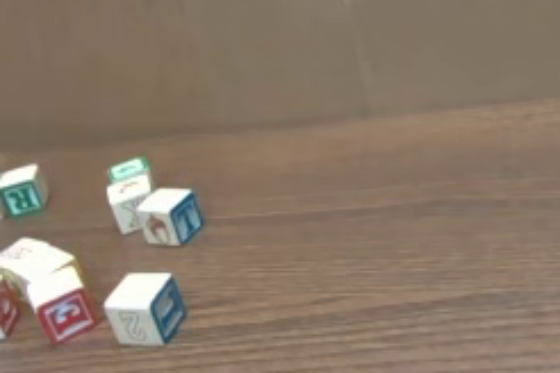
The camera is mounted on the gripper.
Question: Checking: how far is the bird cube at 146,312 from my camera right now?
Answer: 0.414 meters

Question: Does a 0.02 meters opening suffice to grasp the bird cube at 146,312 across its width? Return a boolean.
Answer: false

